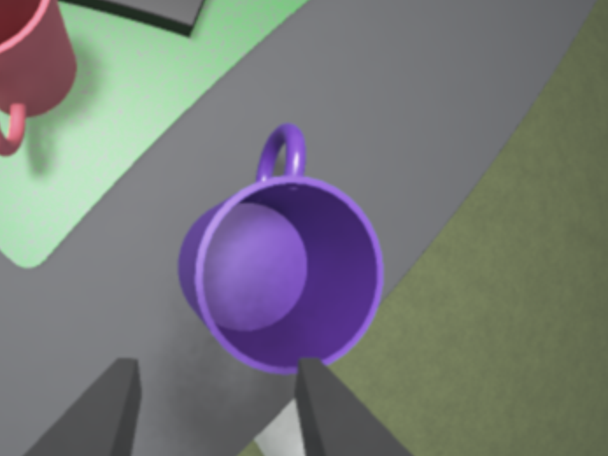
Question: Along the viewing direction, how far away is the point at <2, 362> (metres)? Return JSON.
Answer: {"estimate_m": 0.240}

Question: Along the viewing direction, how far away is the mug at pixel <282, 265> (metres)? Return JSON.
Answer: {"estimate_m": 0.304}

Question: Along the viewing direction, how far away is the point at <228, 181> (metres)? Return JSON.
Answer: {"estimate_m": 0.298}

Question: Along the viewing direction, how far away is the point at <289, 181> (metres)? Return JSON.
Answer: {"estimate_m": 0.204}

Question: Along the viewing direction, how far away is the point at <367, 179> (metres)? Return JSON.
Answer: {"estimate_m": 0.333}

